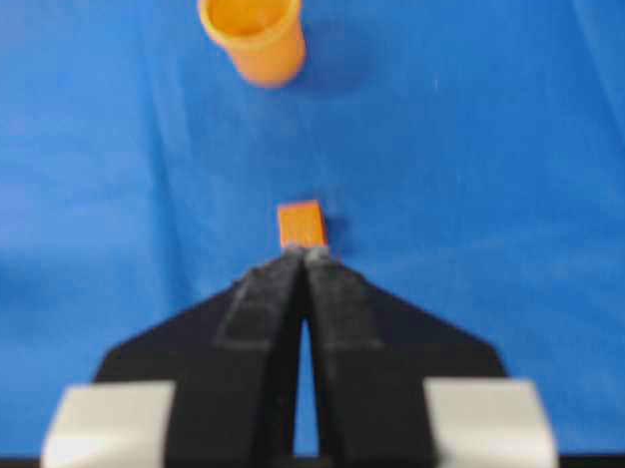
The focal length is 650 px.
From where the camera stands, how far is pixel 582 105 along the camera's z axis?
1.304 feet

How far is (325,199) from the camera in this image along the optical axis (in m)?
0.404

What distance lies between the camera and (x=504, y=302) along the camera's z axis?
37.1 centimetres

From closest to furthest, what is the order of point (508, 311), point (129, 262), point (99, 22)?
point (508, 311) < point (129, 262) < point (99, 22)

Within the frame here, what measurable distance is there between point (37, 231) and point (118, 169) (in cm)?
6.7

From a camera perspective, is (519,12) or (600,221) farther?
(519,12)

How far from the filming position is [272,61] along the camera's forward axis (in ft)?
1.326

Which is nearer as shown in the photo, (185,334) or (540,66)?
(185,334)

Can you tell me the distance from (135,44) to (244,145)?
0.117 meters

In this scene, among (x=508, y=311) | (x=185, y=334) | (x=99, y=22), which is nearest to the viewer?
(x=185, y=334)

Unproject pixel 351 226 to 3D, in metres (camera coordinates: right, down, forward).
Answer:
(0.024, -0.005, 0.396)

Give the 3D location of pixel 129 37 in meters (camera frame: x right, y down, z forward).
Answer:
(-0.130, -0.140, 0.462)

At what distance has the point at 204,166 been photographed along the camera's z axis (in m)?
0.422

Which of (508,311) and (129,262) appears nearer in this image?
(508,311)

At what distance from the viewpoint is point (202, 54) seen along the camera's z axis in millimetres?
448

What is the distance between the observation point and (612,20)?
0.410m

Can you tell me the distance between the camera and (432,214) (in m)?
0.391

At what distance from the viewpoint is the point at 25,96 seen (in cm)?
46.0

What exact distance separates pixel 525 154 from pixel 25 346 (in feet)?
1.088

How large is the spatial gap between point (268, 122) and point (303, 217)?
0.083 meters

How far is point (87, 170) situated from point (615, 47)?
0.348 meters

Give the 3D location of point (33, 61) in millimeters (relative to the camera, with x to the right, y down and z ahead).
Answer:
(-201, -125, 468)

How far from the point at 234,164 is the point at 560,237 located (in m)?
0.205
